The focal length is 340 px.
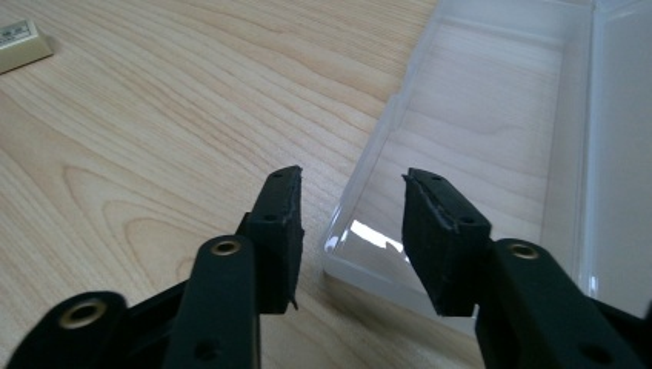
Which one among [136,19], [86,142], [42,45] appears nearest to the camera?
[86,142]

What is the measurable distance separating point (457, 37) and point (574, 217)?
0.11 metres

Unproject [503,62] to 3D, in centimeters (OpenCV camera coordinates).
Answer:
(9.3, -6.4, 17.3)

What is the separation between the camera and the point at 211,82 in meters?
0.17

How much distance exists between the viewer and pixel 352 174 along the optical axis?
0.14m

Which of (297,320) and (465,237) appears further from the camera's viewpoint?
(297,320)

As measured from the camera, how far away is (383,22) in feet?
0.64

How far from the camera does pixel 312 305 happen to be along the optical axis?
0.11 meters

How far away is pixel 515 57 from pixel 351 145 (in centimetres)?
10.6

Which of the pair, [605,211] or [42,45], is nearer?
[605,211]

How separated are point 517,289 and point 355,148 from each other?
97mm

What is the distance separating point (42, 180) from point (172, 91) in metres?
0.07

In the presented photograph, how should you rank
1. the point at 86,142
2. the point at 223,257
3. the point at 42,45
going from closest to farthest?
the point at 223,257, the point at 86,142, the point at 42,45

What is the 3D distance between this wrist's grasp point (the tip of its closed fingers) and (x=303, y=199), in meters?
0.03

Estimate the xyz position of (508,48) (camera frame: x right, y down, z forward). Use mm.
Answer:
(99, -73, 179)

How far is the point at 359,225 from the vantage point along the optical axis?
4.99 inches

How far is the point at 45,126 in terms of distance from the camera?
6.32 inches

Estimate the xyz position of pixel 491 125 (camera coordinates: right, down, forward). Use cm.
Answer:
(7.5, -2.7, 15.1)

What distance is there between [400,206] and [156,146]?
0.11 m

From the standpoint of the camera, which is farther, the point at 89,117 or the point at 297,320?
the point at 89,117

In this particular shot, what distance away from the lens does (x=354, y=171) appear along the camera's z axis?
0.459 ft

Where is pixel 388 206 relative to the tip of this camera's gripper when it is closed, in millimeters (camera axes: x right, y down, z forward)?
(16, 2, 18)

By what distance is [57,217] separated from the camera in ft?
0.44

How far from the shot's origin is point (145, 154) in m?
0.15

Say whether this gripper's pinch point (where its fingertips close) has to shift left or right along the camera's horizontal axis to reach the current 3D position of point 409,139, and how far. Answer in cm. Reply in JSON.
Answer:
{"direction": "right", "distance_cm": 2.9}

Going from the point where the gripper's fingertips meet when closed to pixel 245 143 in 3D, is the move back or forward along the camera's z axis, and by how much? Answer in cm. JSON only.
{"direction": "forward", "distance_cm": 3.8}

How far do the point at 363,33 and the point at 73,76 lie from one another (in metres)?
0.16
